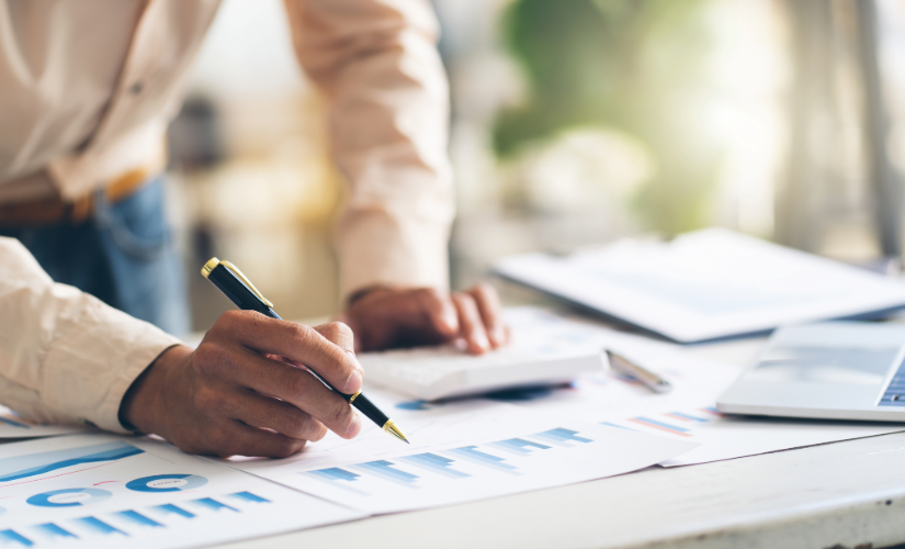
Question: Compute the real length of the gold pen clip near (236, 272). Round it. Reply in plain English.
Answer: The longest measurement of the gold pen clip near (236, 272) is around 0.04 m.

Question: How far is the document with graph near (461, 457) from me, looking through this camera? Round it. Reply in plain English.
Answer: In camera coordinates, the document with graph near (461, 457) has a depth of 0.61 m.

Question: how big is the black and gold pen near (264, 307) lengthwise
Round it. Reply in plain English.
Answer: Along its longest axis, the black and gold pen near (264, 307) measures 0.14 m.

